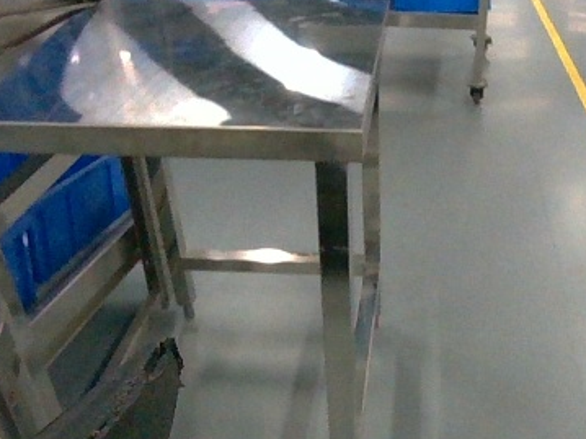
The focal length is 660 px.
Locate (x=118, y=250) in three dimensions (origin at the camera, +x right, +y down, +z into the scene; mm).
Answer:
(-386, 70, 1537)

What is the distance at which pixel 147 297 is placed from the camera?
1.663m

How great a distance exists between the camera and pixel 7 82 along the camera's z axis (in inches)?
35.53

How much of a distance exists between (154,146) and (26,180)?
0.320 m

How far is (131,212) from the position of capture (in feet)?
5.446

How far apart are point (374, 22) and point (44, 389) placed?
30.89 inches

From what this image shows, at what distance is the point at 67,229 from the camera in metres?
1.466

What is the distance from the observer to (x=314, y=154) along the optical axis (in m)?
0.724

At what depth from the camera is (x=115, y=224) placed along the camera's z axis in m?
1.628

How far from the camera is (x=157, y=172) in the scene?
1.474 m

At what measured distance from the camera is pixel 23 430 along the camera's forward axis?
1.080 metres

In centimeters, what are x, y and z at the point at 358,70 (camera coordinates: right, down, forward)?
(8.8, -20.0, 87.7)

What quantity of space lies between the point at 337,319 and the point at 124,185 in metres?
0.820

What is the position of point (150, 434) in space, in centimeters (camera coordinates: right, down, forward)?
(-1.9, 2.9, 9.2)

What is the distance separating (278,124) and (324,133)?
5.4 cm

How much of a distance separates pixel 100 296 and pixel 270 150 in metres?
0.867

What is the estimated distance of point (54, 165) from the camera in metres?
1.042
